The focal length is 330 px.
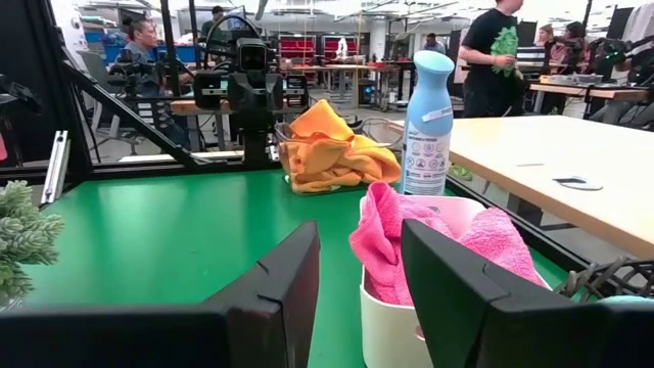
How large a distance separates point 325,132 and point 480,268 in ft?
1.776

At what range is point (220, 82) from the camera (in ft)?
1.790

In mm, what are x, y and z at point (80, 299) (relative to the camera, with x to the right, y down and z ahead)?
(-263, 123, 350)

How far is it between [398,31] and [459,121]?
12.914 feet

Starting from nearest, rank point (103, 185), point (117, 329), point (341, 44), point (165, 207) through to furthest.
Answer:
point (117, 329), point (165, 207), point (103, 185), point (341, 44)

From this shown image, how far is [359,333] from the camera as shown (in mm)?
303

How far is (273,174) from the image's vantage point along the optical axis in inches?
28.59

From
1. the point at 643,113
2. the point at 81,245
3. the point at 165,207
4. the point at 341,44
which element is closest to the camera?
the point at 81,245

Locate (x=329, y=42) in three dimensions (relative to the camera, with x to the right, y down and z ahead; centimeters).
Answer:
(5.2, -190.1, 444.1)

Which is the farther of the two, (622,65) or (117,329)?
(622,65)

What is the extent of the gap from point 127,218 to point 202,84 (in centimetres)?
25.0

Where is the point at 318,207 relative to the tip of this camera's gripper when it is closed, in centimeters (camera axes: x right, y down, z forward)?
(-2.3, 2.2, 46.0)

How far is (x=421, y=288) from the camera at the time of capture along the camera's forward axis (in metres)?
0.087

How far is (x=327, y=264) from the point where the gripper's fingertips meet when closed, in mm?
311

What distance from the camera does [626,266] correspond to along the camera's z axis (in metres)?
0.219

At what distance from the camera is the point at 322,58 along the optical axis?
440.7 centimetres

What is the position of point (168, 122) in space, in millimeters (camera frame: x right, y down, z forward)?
(-1015, -395, 2117)

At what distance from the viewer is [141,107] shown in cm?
200.5

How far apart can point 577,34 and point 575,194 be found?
13.880 feet

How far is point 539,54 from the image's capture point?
12.060 feet

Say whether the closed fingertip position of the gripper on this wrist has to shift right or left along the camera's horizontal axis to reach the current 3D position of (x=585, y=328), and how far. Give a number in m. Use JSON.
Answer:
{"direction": "right", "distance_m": 0.020}

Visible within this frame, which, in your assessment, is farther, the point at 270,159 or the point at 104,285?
the point at 270,159

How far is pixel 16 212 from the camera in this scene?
0.967ft

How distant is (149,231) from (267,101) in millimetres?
261

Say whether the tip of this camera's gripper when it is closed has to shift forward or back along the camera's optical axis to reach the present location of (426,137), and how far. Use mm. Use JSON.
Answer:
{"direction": "forward", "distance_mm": 294}

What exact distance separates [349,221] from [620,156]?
69.2 centimetres

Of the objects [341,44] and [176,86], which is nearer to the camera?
[176,86]
